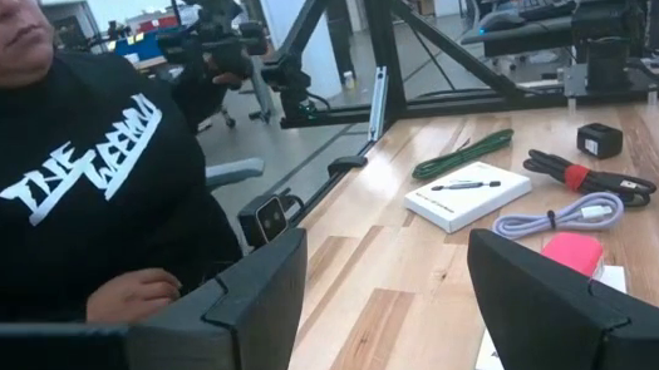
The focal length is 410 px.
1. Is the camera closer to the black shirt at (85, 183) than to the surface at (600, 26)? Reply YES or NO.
YES.
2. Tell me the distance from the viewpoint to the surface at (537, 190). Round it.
Somewhere near 44 centimetres.
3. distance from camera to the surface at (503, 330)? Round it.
It's roughly 9 centimetres from the lens.
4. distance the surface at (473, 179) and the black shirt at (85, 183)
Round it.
Around 42 centimetres.
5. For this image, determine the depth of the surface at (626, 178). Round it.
I'd say 39 centimetres.
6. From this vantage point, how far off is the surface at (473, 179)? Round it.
I'd estimate 46 centimetres.
